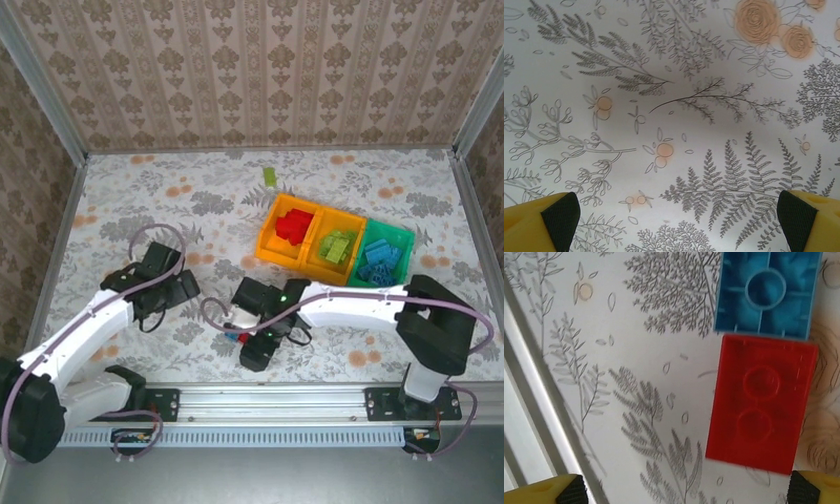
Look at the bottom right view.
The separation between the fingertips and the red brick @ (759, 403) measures 0.039 meters.
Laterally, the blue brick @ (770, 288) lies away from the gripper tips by 0.029 meters right.
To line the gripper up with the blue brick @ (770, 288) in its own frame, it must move 0.061 meters up.
